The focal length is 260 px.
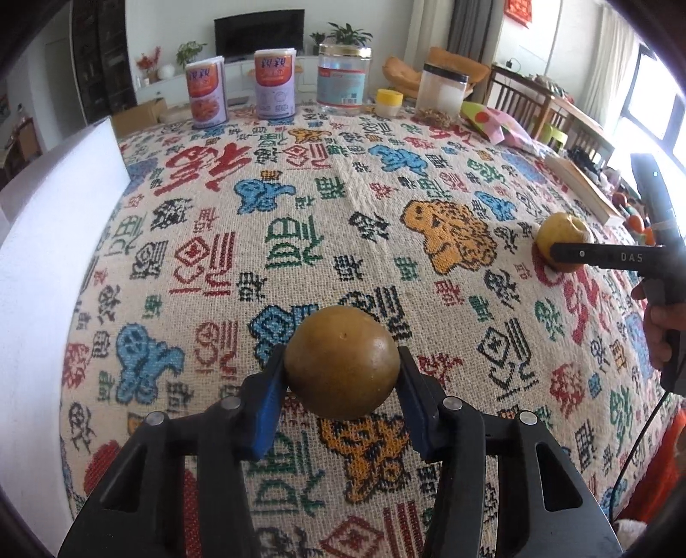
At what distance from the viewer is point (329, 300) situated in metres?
0.168

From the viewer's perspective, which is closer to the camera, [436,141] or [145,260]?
[145,260]

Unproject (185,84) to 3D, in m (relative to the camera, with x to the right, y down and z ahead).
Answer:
(-1.464, -1.890, 1.663)

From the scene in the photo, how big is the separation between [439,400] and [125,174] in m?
0.377

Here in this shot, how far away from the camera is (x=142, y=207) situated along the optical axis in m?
0.213

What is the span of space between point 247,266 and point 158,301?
7.1 cm

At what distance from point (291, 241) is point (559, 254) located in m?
0.246

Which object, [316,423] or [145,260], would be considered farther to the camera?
[145,260]

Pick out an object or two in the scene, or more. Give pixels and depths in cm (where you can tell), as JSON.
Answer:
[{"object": "apple", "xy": [563, 234], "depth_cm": 18.4}, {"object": "gold lid", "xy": [346, 51]}, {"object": "patterned tablecloth", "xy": [299, 214], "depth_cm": 21.4}, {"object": "black-lidded jar", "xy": [442, 92], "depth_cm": 34.1}, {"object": "round brown fruit", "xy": [341, 362], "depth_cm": 9.0}, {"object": "small yellow-lidded jar", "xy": [389, 102], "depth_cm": 36.0}]

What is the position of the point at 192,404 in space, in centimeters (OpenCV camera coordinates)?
(-8.2, 6.7, 12.0)

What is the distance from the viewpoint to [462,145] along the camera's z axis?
35.2cm

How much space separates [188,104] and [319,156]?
8.365 feet

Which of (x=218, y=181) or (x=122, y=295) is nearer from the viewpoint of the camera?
(x=122, y=295)

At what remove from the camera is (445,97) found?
347mm

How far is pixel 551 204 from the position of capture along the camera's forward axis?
0.288 metres

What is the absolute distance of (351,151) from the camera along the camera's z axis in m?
0.284

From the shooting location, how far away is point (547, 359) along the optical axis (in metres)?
0.148

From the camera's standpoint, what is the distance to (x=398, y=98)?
35.6 centimetres
